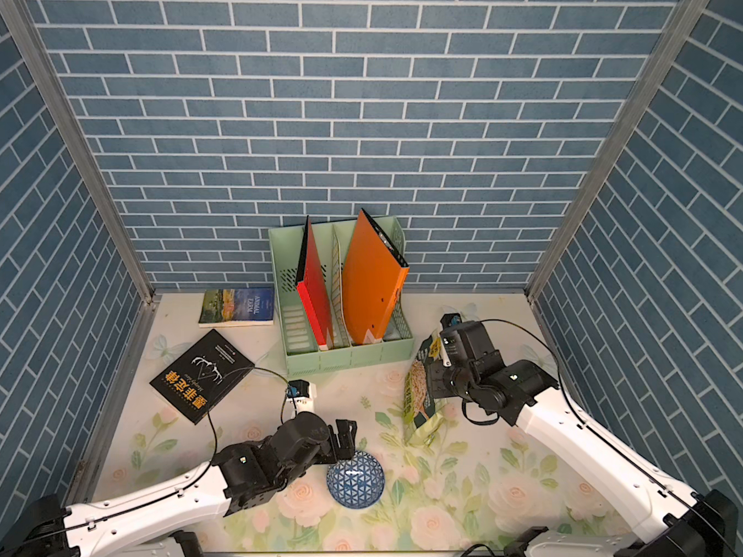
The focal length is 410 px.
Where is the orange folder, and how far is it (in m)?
(373, 274), 0.917 m
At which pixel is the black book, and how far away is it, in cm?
(205, 373), 100.8 cm
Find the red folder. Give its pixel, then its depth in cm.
(312, 279), 113.5 cm
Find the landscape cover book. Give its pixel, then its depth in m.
(220, 307), 1.178 m
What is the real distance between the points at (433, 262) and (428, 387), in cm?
56.9
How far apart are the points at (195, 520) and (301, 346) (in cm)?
63.2
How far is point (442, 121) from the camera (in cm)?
88.3
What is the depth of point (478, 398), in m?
0.572
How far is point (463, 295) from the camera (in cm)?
124.1
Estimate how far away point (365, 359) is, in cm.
103.8
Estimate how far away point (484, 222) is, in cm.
108.6
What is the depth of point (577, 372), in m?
1.068
